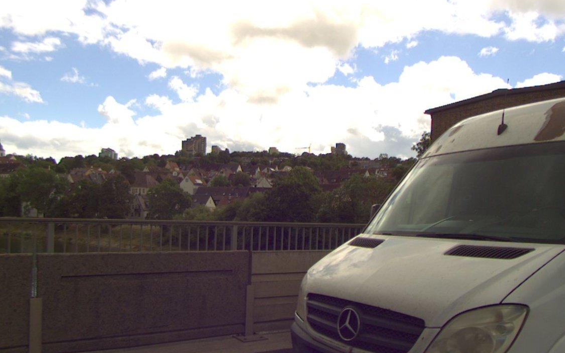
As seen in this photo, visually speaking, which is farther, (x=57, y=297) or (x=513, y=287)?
(x=57, y=297)

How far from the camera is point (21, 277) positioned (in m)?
3.97

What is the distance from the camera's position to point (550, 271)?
319 cm

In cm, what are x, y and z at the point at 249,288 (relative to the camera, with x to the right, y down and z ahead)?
(-36, 114, 518)

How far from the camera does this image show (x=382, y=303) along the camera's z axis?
12.6 ft

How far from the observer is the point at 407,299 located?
362cm

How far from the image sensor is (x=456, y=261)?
3632 millimetres

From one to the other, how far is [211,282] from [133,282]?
80 centimetres

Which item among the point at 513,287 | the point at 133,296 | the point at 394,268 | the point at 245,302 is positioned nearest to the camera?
the point at 513,287

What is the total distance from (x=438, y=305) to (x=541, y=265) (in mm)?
683

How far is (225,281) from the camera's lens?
5041mm

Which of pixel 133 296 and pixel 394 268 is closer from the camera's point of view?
pixel 394 268

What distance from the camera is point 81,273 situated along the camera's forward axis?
14.0 feet

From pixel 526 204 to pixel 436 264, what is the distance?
2141 millimetres

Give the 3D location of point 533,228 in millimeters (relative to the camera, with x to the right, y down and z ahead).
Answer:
(1768, 360, 3602)

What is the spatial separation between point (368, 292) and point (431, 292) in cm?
68

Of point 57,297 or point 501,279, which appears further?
point 57,297

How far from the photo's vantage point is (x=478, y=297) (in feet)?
10.5

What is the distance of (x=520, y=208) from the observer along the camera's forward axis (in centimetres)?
530

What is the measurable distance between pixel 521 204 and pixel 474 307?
2.46 meters

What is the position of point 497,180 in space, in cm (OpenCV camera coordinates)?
(228, 5, 546)

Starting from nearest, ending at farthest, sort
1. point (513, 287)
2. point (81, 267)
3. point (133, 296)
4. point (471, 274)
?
point (513, 287), point (471, 274), point (81, 267), point (133, 296)

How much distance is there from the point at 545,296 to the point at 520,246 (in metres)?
0.47
